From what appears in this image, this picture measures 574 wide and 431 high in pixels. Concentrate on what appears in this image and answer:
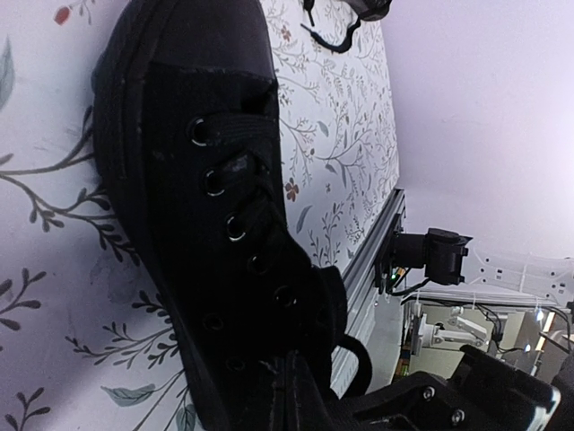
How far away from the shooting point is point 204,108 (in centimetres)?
8.7

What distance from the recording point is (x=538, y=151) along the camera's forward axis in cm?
50.7

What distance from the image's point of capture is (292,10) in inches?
8.61

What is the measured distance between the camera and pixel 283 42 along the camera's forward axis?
208 mm

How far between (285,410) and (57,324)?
82mm

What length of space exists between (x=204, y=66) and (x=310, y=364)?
11.1 centimetres

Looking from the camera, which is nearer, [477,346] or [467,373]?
[467,373]

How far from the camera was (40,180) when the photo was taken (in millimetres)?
79

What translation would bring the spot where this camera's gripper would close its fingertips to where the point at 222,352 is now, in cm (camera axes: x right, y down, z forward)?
(-2.3, 0.0, 0.9)

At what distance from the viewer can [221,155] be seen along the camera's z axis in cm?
9.3

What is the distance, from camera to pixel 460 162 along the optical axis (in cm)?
60.8

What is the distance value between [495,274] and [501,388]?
0.37 meters

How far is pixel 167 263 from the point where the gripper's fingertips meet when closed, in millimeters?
51

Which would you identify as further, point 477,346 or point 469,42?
point 477,346

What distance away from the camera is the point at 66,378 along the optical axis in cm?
8.2

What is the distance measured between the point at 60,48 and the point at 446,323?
1517mm

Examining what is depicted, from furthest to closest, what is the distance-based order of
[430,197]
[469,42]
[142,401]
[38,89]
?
[430,197], [469,42], [142,401], [38,89]

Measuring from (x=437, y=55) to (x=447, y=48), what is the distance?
1.16 inches

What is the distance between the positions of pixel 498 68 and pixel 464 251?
0.40 m

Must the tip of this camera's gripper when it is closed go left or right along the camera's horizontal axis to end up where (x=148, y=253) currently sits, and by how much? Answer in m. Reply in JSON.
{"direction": "left", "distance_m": 0.046}

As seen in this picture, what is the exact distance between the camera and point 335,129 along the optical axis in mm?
298

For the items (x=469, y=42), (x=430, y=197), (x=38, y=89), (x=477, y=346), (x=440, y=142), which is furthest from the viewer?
(x=477, y=346)

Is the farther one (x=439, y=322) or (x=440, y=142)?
(x=439, y=322)

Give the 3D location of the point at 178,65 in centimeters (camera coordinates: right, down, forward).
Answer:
(-3.1, -4.3, 7.9)

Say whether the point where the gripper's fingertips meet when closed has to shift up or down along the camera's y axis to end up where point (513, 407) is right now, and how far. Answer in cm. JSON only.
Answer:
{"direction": "down", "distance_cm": 3.0}

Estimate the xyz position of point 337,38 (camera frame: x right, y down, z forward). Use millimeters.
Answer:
(61, -198, 309)

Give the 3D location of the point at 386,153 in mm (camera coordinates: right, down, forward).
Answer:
(180, -101, 516)
